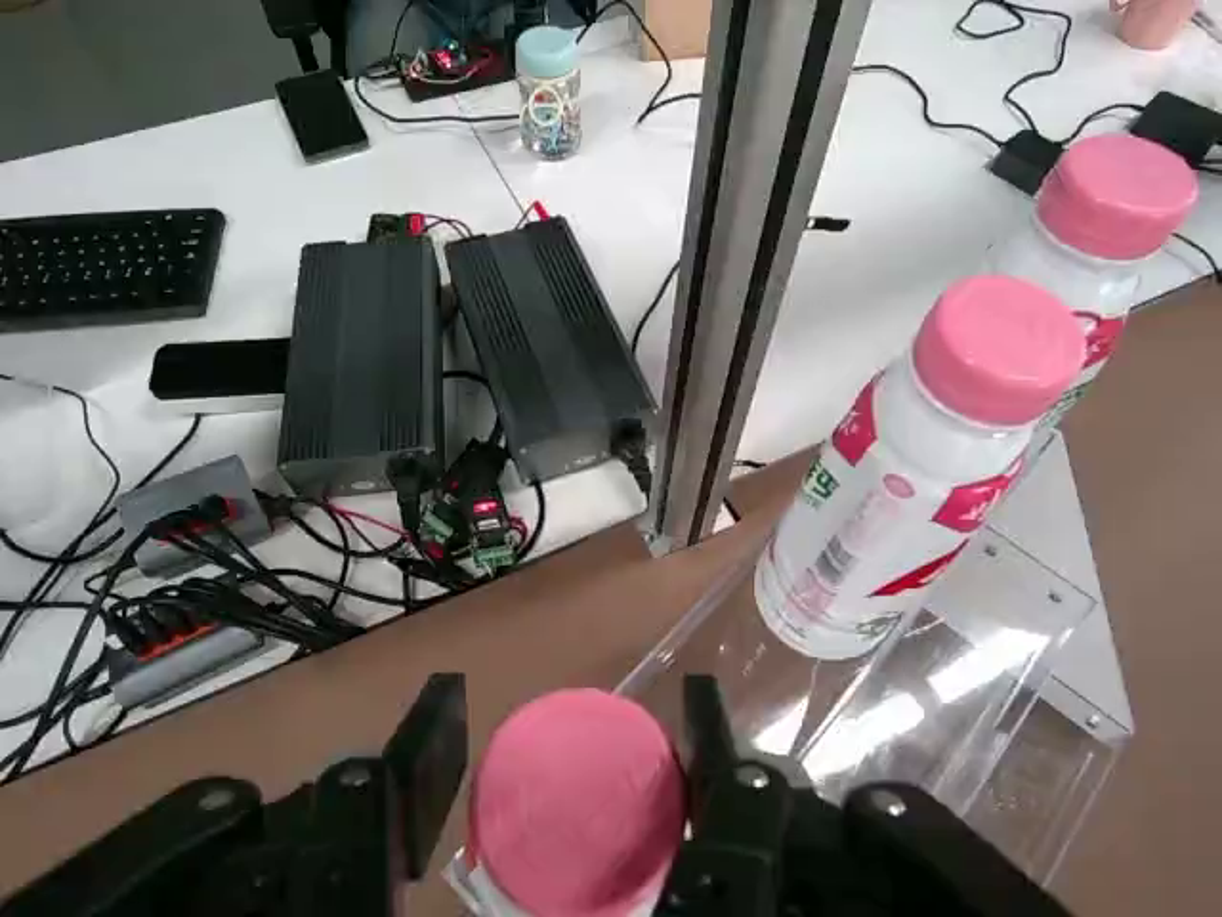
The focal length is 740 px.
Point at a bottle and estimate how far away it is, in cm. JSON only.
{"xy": [1117, 191], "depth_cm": 21.8}
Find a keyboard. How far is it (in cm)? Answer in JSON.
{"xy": [142, 266], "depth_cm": 71.8}
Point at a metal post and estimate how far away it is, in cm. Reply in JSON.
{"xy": [778, 65], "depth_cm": 24.0}
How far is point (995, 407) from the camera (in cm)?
18.9
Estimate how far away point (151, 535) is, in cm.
53.8
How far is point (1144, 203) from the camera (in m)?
0.216
